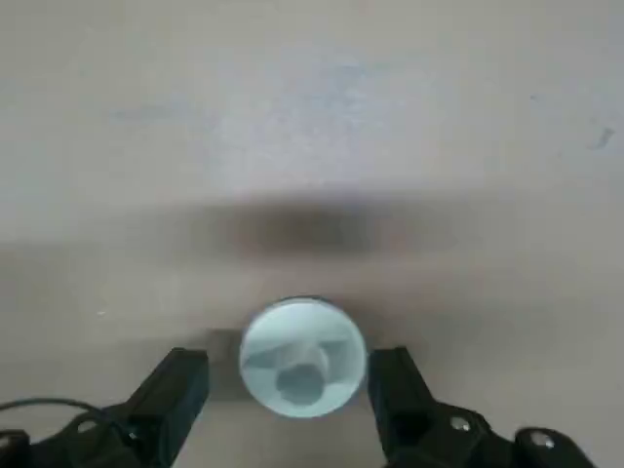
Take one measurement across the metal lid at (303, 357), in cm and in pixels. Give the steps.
True size ~ 5.9 cm
Edge pixels: (303, 297), (303, 417)
Size in pixels = 417 - 297 = 120 px
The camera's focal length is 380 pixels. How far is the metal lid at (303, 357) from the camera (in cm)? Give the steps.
Distance from the camera = focal length * true size / size in pixels = 380 * 5.9 / 120 = 18.7 cm
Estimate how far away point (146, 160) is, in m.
0.174
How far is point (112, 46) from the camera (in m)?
0.167
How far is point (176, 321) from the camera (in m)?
0.185
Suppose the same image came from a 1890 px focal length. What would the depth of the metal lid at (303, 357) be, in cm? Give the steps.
Distance from the camera = focal length * true size / size in pixels = 1890 * 5.9 / 120 = 92.9 cm
